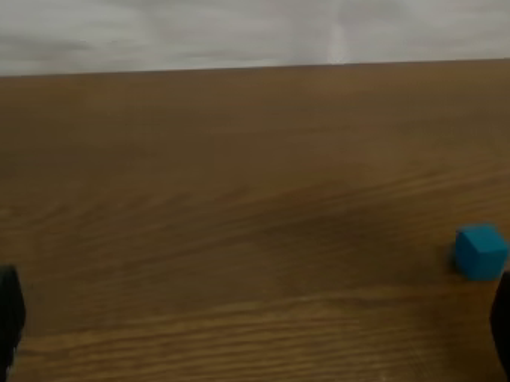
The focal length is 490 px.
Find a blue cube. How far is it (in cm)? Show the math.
Location: (479, 252)
Edge pixels: (481, 224), (481, 280)
Apparent size = 280 - 224 = 56 px
Real size ≈ 3.9 cm
Depth = focal length * real size / apparent size = 490 * 3.9 / 56 = 34.1 cm
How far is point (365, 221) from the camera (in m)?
0.397
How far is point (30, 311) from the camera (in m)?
0.305
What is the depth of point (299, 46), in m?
0.668
